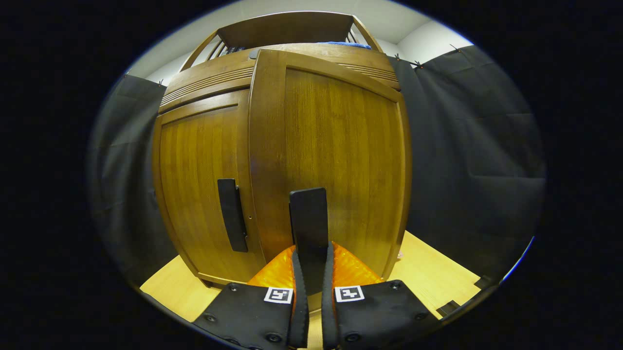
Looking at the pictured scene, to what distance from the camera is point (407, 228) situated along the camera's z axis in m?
0.89

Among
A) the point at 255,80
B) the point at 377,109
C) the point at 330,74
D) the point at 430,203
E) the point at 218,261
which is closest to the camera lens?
the point at 255,80

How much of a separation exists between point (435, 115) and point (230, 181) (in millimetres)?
1269

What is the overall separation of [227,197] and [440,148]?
1.19 metres

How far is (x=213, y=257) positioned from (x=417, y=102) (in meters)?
1.41

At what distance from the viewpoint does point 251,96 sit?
11.6 cm

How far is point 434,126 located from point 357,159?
3.601 ft

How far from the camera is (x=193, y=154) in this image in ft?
0.76

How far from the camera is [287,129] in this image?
0.469ft

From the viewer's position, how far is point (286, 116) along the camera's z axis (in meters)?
0.14

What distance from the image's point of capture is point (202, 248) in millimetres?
261

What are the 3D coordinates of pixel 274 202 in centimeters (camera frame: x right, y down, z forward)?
(-3.6, 2.5, 14.2)

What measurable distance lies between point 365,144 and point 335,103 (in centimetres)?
7.1

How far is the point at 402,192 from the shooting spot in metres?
0.25

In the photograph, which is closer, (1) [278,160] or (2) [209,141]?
(1) [278,160]

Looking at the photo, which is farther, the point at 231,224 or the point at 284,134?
the point at 231,224

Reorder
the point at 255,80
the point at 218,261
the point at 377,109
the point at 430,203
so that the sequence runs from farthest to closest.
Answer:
the point at 430,203 > the point at 218,261 > the point at 377,109 > the point at 255,80

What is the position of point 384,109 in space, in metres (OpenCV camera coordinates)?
(0.111, -0.122, 0.200)

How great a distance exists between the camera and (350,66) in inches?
9.22

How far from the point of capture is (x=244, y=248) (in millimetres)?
231

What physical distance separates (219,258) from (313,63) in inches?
17.70

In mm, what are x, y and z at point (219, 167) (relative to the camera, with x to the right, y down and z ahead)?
(-166, -23, 243)

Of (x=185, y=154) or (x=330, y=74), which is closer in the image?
(x=330, y=74)
